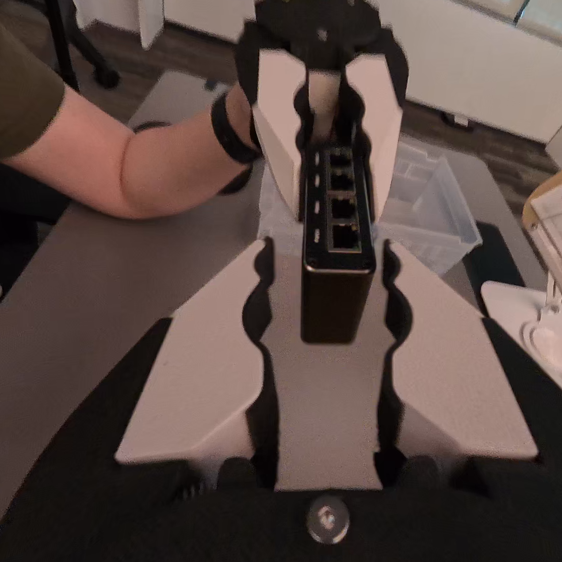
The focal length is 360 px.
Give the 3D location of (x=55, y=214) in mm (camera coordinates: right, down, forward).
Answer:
(-327, -101, 591)

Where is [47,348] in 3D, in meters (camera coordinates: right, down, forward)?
(-0.210, 0.062, 0.372)

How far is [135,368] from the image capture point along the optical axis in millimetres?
86

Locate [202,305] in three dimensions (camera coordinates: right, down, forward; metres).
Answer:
(-0.020, 0.007, 0.103)

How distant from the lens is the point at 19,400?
342mm

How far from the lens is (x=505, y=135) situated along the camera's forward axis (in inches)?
115.85

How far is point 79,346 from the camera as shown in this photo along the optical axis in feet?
1.241

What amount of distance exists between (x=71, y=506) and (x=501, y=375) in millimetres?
82

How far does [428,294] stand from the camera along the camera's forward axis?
9.7 centimetres

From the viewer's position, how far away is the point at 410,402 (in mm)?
69

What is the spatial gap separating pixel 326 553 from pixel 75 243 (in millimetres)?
474

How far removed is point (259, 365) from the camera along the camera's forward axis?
82mm

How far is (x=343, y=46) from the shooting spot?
19.4 centimetres

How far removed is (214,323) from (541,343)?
558 mm

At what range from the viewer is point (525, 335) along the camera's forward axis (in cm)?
47.9
